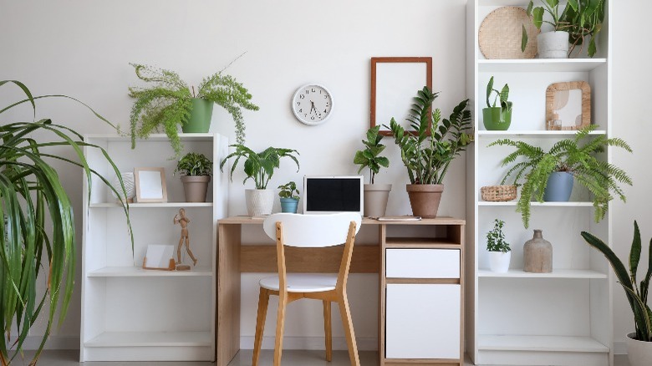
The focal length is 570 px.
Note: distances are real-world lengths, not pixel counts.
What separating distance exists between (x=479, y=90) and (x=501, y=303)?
130cm

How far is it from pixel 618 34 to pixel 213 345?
2988 millimetres

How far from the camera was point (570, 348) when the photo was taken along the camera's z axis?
315 cm

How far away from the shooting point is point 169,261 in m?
3.37

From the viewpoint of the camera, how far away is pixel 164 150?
3533mm

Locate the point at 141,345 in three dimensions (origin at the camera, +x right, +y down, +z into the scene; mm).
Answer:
(-1034, 912, 3219)

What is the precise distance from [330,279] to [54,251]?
156 cm

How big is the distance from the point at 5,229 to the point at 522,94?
290cm

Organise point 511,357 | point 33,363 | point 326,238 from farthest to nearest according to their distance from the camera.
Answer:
1. point 511,357
2. point 326,238
3. point 33,363

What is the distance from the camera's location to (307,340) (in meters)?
3.47

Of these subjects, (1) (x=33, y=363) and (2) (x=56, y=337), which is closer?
(1) (x=33, y=363)

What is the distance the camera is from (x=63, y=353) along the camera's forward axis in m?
3.37

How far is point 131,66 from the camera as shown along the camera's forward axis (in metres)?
3.55

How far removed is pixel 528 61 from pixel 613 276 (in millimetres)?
1297

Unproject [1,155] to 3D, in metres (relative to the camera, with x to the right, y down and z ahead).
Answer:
(-1.05, -0.09, 1.86)

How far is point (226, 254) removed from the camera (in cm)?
312

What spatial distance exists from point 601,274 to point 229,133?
2.30m

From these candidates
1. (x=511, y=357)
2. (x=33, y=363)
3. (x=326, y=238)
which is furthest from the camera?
(x=511, y=357)

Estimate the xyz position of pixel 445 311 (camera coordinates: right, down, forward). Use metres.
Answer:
(0.62, 0.66, 2.97)

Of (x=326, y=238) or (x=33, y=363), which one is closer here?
(x=33, y=363)

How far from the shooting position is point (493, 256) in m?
3.22

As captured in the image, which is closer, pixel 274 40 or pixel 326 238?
pixel 326 238

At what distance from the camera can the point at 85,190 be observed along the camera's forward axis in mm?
3227
